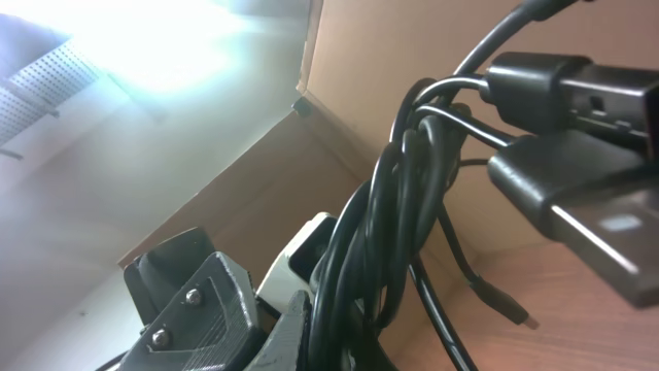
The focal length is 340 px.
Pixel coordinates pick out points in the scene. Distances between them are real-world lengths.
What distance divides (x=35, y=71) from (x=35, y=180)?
88.9 centimetres

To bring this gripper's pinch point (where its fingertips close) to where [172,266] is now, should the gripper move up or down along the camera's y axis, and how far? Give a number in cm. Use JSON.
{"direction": "down", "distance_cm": 2.5}

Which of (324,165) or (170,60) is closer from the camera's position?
(324,165)

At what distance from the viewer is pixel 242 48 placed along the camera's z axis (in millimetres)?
2517

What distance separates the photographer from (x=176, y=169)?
2.303 metres

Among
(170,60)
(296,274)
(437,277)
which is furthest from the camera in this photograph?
(170,60)

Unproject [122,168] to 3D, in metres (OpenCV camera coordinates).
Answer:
(-1.380, -0.109, 2.243)

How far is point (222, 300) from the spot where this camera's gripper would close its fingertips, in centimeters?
5.9

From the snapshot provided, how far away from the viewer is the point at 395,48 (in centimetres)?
70.8

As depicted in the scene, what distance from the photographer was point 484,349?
0.635 metres

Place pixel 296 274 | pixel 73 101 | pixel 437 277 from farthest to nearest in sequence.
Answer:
1. pixel 73 101
2. pixel 437 277
3. pixel 296 274

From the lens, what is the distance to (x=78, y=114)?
79.96 inches

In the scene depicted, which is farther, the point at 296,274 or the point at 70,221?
the point at 70,221

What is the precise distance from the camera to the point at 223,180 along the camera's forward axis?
1045 mm

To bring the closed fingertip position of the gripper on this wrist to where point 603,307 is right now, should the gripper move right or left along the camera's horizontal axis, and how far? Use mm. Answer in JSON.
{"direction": "right", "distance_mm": 416}

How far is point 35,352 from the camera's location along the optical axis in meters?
1.981

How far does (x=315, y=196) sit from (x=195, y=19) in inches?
70.87

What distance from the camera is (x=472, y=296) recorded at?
33.40 inches

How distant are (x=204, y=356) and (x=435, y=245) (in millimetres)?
968

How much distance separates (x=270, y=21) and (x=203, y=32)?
530 mm

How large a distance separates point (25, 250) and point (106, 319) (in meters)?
0.661

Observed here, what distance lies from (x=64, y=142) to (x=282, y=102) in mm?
1444

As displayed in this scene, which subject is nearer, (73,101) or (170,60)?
(73,101)

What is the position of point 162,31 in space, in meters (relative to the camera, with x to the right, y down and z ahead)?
(-1.005, -0.939, 2.030)

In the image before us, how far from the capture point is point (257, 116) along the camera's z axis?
2456 millimetres

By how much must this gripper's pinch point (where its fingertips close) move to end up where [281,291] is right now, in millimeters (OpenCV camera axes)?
(-27, 30, 110)

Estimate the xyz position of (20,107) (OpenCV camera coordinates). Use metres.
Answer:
(-1.532, -0.385, 1.656)
